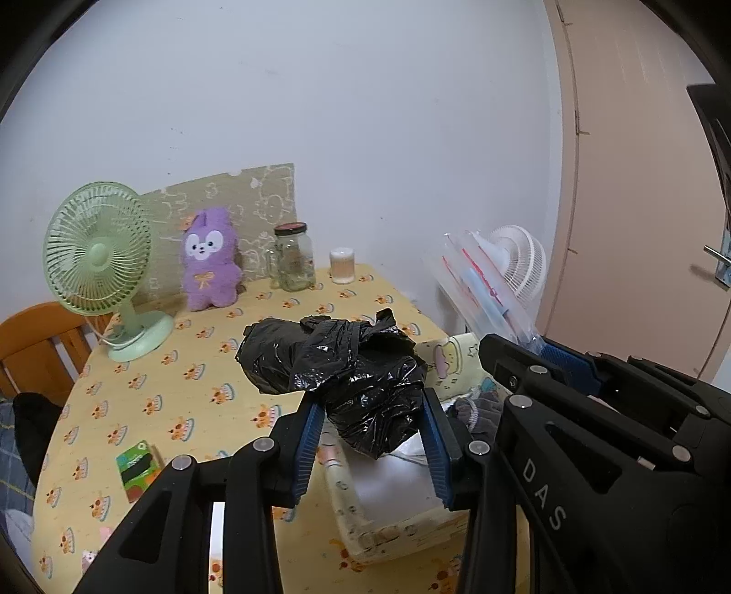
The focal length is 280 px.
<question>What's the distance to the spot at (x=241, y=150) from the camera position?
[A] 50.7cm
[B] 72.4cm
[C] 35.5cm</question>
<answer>A</answer>
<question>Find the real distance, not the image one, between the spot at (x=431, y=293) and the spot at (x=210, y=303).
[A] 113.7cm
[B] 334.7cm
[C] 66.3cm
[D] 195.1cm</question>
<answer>C</answer>
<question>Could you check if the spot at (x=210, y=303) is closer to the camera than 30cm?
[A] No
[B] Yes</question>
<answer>A</answer>
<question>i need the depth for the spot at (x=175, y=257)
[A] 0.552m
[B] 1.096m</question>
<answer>A</answer>
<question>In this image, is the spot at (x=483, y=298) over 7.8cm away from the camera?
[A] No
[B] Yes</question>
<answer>B</answer>
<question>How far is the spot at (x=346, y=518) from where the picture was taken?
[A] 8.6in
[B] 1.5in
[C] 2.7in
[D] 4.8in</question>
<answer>D</answer>
